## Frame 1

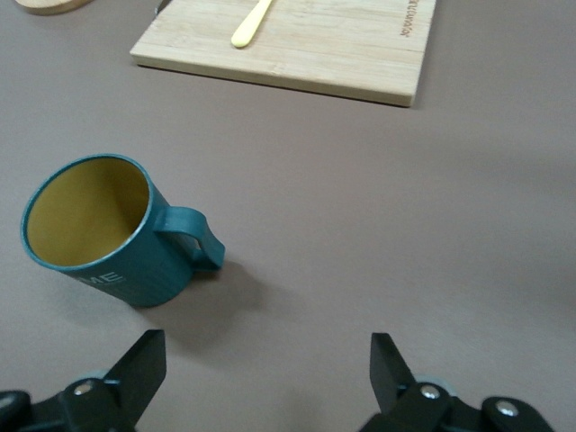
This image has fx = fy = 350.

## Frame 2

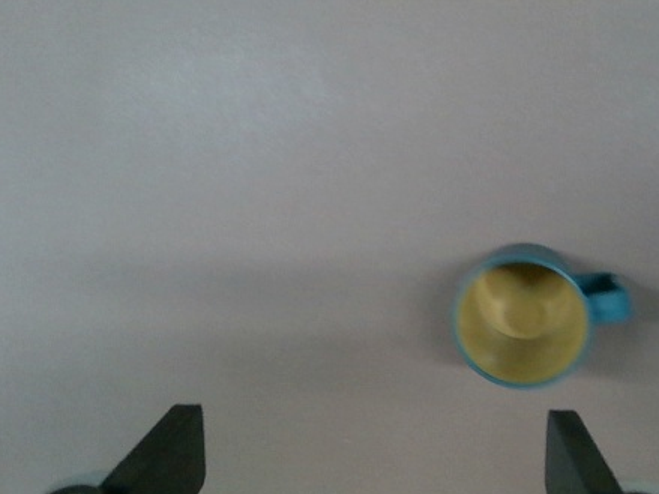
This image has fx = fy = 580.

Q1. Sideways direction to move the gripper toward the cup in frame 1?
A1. left

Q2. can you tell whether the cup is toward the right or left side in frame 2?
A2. right

